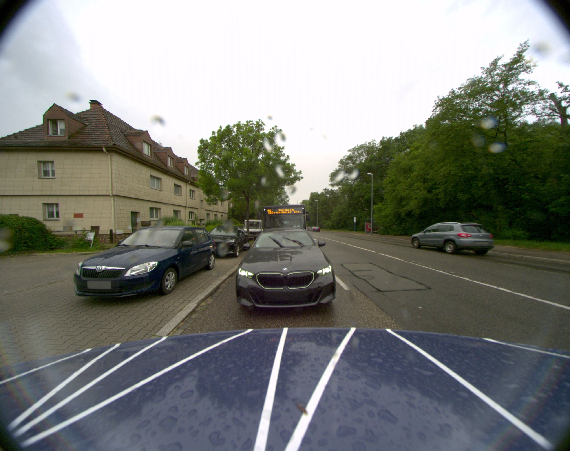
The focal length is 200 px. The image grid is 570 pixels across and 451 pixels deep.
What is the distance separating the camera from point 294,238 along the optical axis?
17.6 ft

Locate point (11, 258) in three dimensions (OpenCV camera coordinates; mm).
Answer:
(-13340, 1501, 9732)

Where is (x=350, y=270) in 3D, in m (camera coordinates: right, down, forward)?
(2.32, 1.52, 7.18)

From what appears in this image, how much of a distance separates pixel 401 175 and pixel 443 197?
1090 cm

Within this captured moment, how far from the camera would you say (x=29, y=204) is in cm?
1273

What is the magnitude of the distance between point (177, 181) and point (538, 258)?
26.3 metres

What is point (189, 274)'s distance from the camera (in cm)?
521

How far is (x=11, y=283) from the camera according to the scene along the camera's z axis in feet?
18.0

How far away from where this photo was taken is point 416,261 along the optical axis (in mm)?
8775

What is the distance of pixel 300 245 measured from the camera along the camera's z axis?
5.95 meters

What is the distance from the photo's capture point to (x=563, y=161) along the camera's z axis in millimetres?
12353

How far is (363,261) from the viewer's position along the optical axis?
8.75m

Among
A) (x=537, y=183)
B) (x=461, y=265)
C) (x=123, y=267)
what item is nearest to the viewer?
(x=123, y=267)

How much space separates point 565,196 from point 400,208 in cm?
1576

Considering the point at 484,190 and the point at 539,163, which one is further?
the point at 484,190

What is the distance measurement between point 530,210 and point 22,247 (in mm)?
29955

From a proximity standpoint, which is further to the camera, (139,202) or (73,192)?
(139,202)

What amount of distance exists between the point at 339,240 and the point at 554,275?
1429 cm

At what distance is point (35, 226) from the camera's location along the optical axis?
11.1 meters

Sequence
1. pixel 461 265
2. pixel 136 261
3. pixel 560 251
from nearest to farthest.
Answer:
1. pixel 136 261
2. pixel 461 265
3. pixel 560 251

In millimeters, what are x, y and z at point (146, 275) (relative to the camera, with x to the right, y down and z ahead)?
(-2639, 904, 3789)

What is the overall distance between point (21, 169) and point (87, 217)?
4.77 meters

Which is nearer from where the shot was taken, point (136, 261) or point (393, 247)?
point (136, 261)
